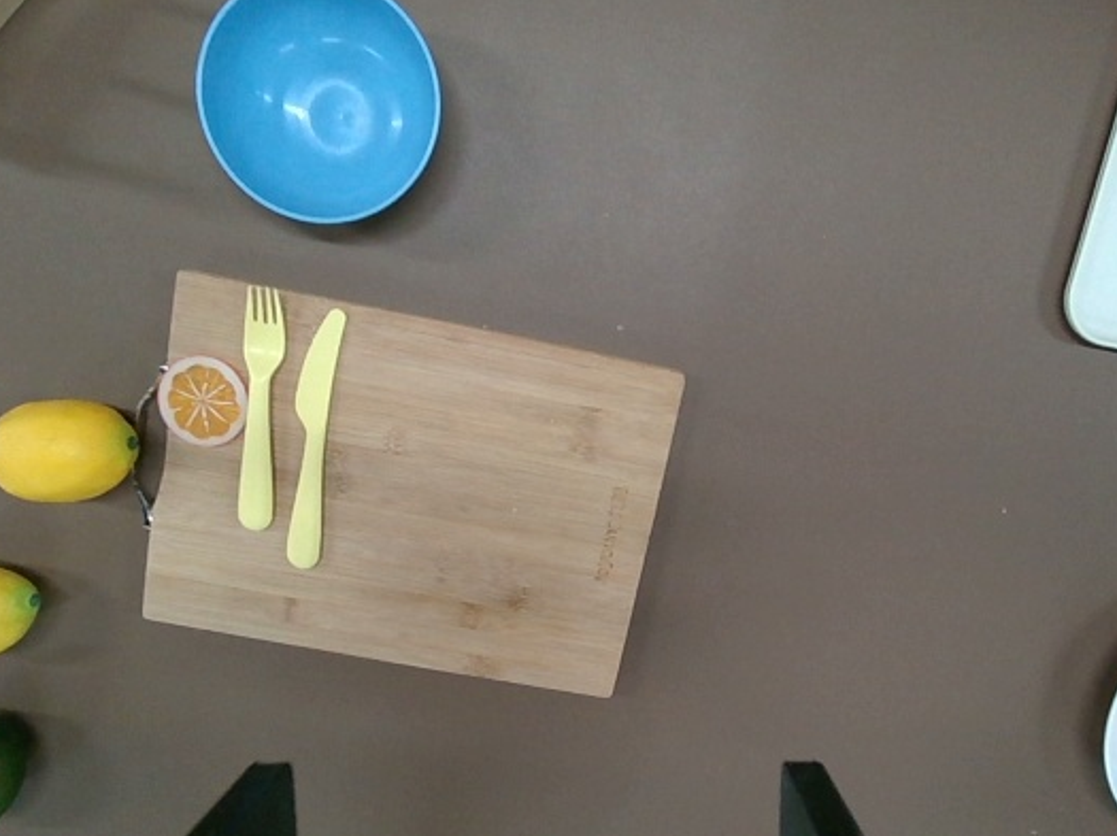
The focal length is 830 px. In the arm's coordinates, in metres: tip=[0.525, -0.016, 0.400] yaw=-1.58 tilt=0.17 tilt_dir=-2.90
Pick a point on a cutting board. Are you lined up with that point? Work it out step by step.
Cutting board: pixel (496, 460)
Spot straight below the gripper: (551, 417)
Offset right in the image ≈ -0.038 m
Offset up in the image ≈ -0.027 m
Image right, in the arm's axes = (cos(yaw), sin(yaw)) = (cos(-1.58), sin(-1.58)) = (-0.009, -1.000)
Image up, in the arm's axes = (-sin(yaw), cos(yaw)) = (1.000, -0.009)
Move = offset right * image right + offset up * image up = -0.038 * (-0.009, -1.000) + (-0.027) * (1.000, -0.009) = (-0.027, 0.038) m
Goal = tip + move = (0.525, -0.016) + (-0.027, 0.038) = (0.498, 0.022) m
Length of the move = sqrt((-0.027)^2 + 0.038^2) = 0.047 m
Lined up (within 0.02 m)? 0.047 >= 0.02, so no
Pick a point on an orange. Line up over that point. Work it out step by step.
Orange: pixel (198, 386)
Spot straight below the gripper: (551, 417)
Offset right in the image ≈ -0.225 m
Offset up in the image ≈ 0.028 m
Image right, in the arm's axes = (cos(yaw), sin(yaw)) = (cos(-1.58), sin(-1.58)) = (-0.009, -1.000)
Image up, in the arm's axes = (-sin(yaw), cos(yaw)) = (1.000, -0.009)
Move = offset right * image right + offset up * image up = -0.225 * (-0.009, -1.000) + 0.028 * (1.000, -0.009) = (0.030, 0.225) m
Goal = tip + move = (0.525, -0.016) + (0.030, 0.225) = (0.555, 0.209) m
Length of the move = sqrt(0.030^2 + 0.225^2) = 0.227 m
Lined up before the move (within 0.02 m)? 0.227 >= 0.02, so no
